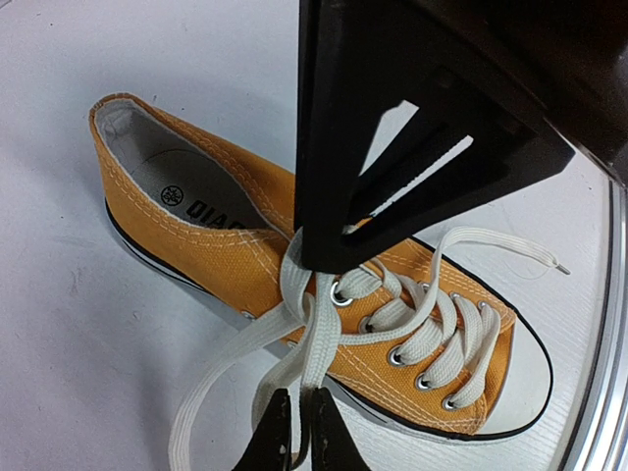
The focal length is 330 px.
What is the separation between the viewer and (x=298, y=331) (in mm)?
111

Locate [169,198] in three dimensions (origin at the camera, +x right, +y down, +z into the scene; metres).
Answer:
(-0.066, -0.015, 0.151)

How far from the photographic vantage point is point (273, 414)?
7.6cm

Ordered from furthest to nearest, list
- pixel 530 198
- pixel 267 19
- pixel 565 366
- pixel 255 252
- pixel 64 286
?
pixel 267 19
pixel 530 198
pixel 565 366
pixel 64 286
pixel 255 252

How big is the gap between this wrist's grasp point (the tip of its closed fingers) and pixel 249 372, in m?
0.063

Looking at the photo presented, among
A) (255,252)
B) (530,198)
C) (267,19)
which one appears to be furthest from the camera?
(267,19)

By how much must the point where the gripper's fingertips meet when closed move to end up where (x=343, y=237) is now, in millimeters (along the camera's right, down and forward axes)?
(11, -49, 3)

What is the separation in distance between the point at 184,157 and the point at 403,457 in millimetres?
192

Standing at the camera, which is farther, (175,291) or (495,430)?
(175,291)

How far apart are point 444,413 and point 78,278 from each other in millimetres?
188

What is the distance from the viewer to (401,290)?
0.114 m

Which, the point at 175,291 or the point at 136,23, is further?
the point at 136,23

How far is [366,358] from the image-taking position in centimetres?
11.1

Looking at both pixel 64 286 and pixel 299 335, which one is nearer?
pixel 299 335

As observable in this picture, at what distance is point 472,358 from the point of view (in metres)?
0.116

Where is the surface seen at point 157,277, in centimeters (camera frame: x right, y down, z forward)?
(-7.5, 2.4, 15.8)

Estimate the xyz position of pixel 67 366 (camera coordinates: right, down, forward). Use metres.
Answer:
(-0.123, 0.071, 0.132)

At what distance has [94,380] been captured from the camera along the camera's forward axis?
0.435 feet

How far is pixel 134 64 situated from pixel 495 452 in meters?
0.359

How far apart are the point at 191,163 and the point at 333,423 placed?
0.440ft

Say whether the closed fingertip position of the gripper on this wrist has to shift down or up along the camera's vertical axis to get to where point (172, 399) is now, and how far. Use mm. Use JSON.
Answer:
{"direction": "down", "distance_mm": 30}

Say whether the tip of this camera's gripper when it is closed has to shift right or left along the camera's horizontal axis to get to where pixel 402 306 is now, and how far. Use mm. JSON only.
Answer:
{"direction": "right", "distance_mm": 34}

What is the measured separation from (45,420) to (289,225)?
0.543 feet

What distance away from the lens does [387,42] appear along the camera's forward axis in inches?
1.70

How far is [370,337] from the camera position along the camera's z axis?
10.8cm

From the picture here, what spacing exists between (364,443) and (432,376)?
64mm

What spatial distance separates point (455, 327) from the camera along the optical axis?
4.82 inches
